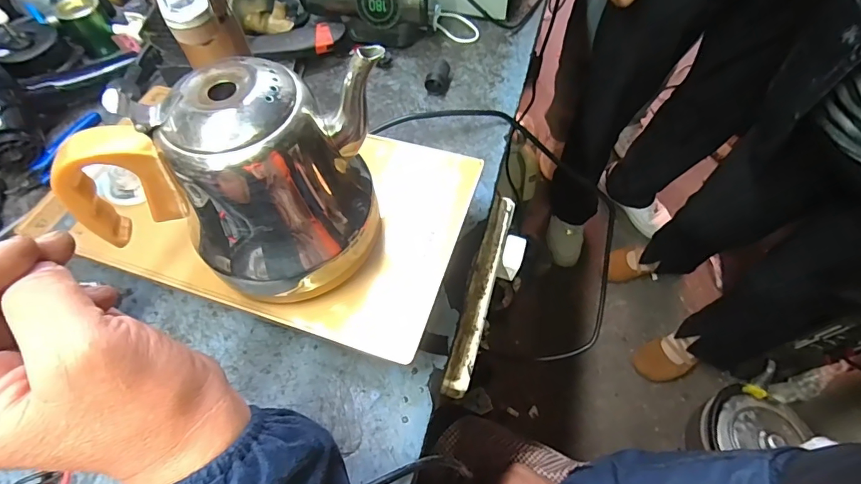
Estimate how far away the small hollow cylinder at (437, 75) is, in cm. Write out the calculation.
Edges: (439, 59), (439, 96)
Actual size ≈ 4.4 cm
Size in the image = 96 − 59 = 37 px
Focal length ≈ 440 px
Distance = focal length × actual size ÷ size in the image = 440 × 4.4 ÷ 37 = 52.3 cm
